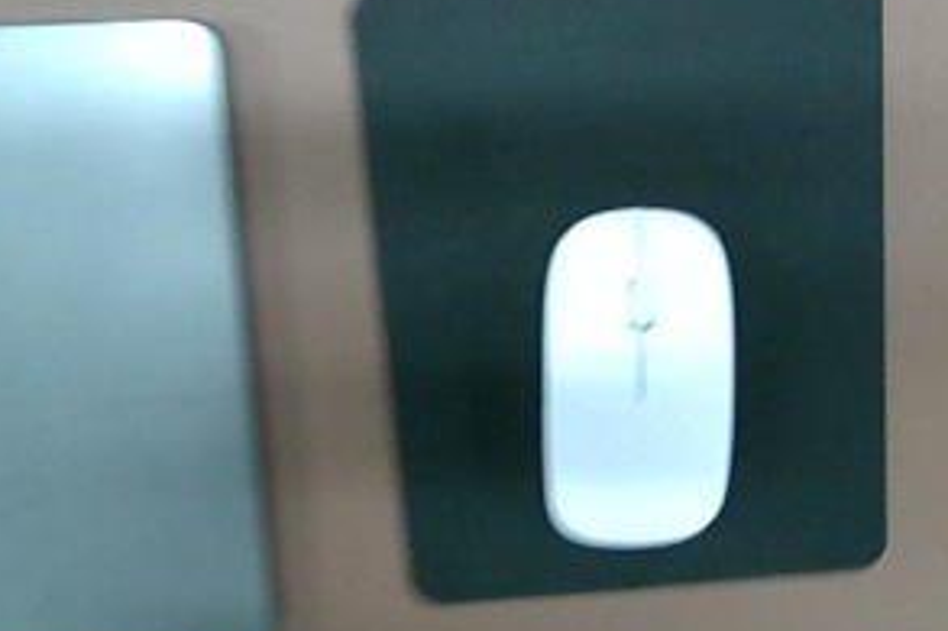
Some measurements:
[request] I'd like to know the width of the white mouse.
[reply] 2.4 inches
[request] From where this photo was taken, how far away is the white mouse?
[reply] 15.7 inches
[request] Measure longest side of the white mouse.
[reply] 4.5 inches
